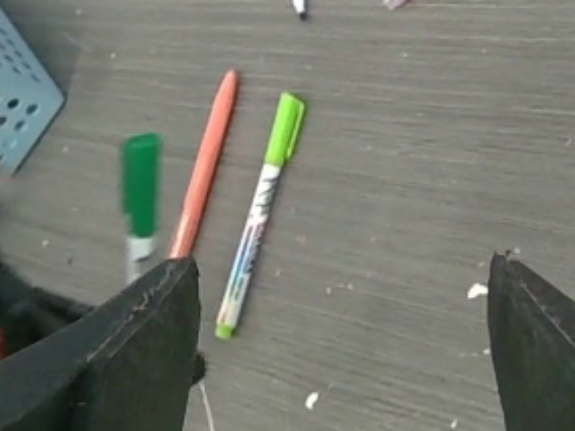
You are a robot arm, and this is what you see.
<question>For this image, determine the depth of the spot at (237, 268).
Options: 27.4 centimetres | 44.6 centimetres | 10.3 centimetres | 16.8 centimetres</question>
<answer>44.6 centimetres</answer>
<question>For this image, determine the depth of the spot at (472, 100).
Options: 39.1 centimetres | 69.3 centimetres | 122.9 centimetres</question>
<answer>39.1 centimetres</answer>
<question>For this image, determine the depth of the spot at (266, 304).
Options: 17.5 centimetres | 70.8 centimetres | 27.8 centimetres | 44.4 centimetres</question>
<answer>44.4 centimetres</answer>
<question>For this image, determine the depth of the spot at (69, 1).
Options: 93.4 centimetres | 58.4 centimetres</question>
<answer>58.4 centimetres</answer>
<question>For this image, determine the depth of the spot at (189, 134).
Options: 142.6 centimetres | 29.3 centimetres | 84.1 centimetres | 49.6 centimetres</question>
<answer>49.6 centimetres</answer>
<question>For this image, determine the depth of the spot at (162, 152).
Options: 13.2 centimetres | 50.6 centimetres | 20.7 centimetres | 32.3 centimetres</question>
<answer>50.6 centimetres</answer>
